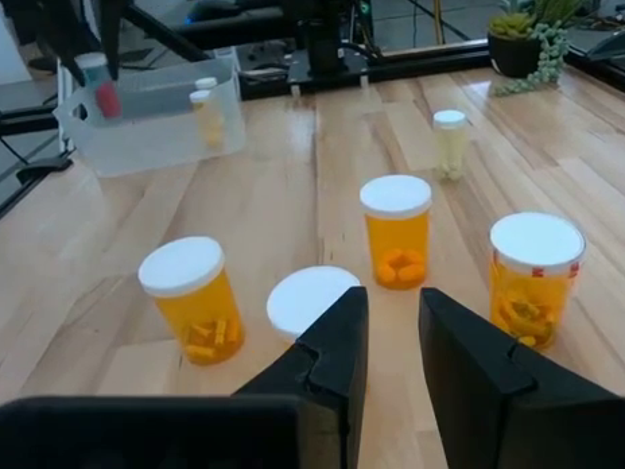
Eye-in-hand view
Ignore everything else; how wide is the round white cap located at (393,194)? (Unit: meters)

0.044 m or so.

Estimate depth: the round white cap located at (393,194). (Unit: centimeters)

Approximately 27.2 cm.

